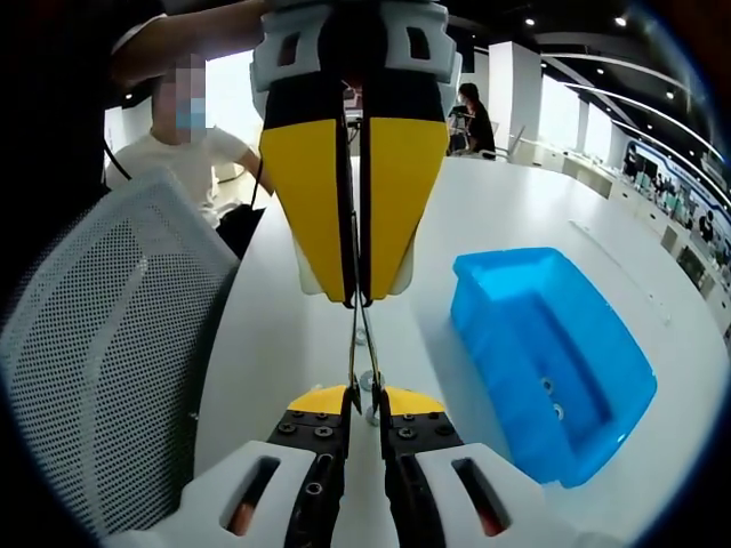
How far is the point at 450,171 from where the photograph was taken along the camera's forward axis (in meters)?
0.536

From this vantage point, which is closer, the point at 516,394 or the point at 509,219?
the point at 516,394

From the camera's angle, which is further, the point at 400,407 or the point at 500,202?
the point at 500,202

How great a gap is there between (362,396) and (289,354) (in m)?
0.063

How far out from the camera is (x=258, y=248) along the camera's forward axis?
0.917ft

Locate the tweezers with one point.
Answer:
(369, 346)

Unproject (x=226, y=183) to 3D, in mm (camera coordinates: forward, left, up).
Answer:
(3226, 2310, 1566)

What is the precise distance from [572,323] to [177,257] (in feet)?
1.236

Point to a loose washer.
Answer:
(368, 383)

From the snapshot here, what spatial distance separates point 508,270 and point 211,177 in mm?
902

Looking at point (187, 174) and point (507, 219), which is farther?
point (187, 174)

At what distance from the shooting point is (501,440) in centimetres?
10.8

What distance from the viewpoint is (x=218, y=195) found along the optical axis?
2.750m

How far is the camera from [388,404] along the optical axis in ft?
0.283

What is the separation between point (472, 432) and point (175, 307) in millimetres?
256

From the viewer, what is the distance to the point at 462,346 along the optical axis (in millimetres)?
167

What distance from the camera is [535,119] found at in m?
2.661

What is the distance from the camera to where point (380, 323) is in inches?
7.40

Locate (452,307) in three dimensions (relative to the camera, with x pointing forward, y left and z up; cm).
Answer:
(18.3, -6.7, -2.3)
